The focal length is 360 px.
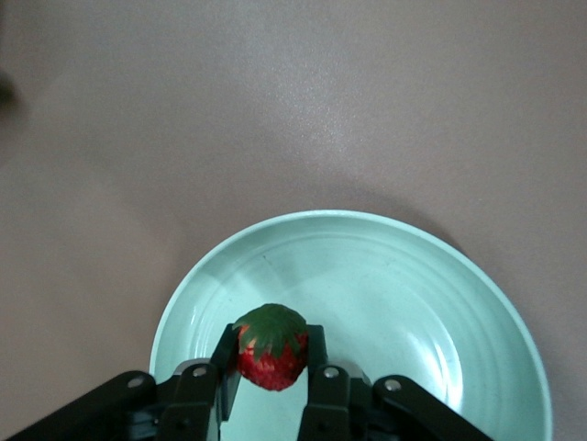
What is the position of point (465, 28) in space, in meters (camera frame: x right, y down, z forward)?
(0.085, -0.098, 0.178)

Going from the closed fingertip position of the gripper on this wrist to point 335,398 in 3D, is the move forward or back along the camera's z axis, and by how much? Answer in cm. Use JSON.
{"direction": "back", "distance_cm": 6.3}

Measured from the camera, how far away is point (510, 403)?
17.2cm

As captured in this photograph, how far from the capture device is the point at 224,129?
0.668 ft

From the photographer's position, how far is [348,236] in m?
0.18

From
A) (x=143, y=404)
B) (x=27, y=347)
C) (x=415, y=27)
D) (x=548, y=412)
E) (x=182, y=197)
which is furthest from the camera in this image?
(x=27, y=347)

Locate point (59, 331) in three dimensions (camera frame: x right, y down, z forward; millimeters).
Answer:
(-158, 71, 234)

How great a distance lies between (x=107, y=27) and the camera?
212mm

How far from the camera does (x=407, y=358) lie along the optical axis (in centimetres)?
18.9

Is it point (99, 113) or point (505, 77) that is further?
point (99, 113)

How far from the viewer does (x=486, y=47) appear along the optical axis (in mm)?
177

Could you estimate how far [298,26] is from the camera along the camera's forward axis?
192 mm

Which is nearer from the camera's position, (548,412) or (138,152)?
(548,412)

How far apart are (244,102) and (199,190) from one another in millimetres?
57

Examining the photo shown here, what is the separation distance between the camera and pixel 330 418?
0.291ft

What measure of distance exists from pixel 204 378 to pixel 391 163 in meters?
0.14

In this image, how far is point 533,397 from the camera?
16.3cm

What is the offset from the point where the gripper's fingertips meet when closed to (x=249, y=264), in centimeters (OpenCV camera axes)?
(-1.6, -4.1, 3.0)

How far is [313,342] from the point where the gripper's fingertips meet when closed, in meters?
0.03

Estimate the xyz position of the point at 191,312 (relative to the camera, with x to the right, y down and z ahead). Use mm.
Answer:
(-59, 49, 197)

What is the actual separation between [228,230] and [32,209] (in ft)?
0.45

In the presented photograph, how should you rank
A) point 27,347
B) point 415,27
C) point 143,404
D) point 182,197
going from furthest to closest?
point 27,347 → point 182,197 → point 415,27 → point 143,404

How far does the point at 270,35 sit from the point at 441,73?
94 millimetres

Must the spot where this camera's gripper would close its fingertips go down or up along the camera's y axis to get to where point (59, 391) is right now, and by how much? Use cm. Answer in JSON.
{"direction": "down", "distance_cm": 5.0}

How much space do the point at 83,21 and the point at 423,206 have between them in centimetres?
22.8

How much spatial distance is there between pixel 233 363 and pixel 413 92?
0.513 ft

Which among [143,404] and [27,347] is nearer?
[143,404]
